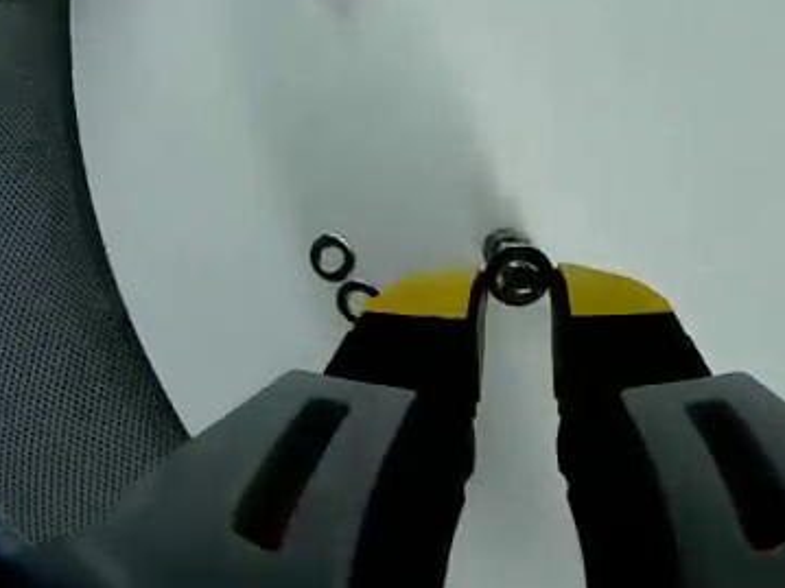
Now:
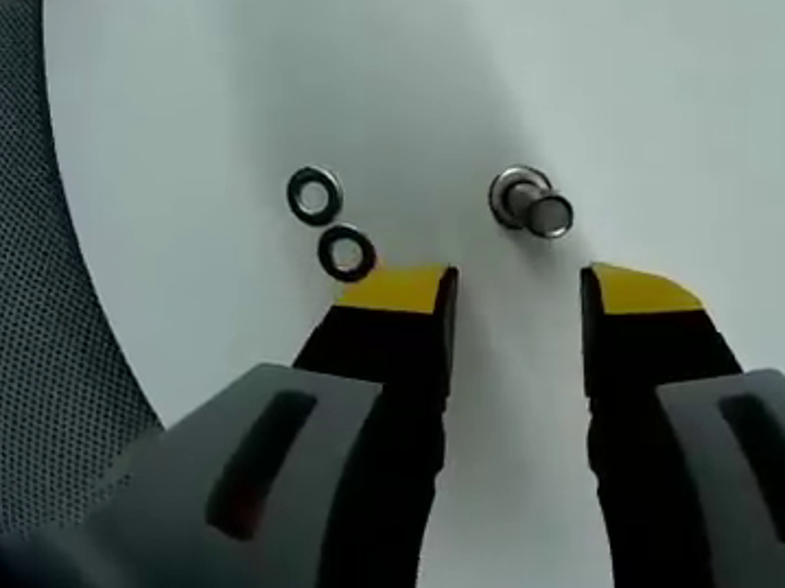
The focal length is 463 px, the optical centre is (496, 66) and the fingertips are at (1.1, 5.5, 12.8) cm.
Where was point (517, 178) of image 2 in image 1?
[501, 236]
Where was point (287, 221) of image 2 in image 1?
[309, 277]
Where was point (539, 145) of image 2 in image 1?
[519, 203]
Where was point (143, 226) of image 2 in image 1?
[181, 279]
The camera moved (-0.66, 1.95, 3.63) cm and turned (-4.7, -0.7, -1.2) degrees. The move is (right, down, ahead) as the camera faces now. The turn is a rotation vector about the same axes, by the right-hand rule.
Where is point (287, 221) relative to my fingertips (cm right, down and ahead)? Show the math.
Same point in image 1: (309, 277)
Lens distortion: too large to triangulate
Estimated depth: about 13.8 cm
Right of the camera: about -7.0 cm
Down from the camera: about 5.2 cm
From the fingertips = (right, down, depth) - fingertips = (-7.0, 5.2, 13.8) - (1.1, 5.5, 12.8) = (-8.1, -0.3, 1.0) cm
Between the fingers? no
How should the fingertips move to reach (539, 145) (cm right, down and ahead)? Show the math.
Same point in image 1: (519, 203)
Lens distortion: too large to triangulate
Estimated depth: about 14.8 cm
Right of the camera = (x - centre x) * depth / focal length = (539 - 496) * 14.8 / 463 = 1.4 cm
Down from the camera = (y - centre y) * depth / focal length = (145 - 66) * 14.8 / 463 = 2.5 cm
From the fingertips = (right, down, depth) - fingertips = (1.4, 2.5, 14.8) - (1.1, 5.5, 12.8) = (0.3, -3.0, 2.0) cm
Between the fingers? no
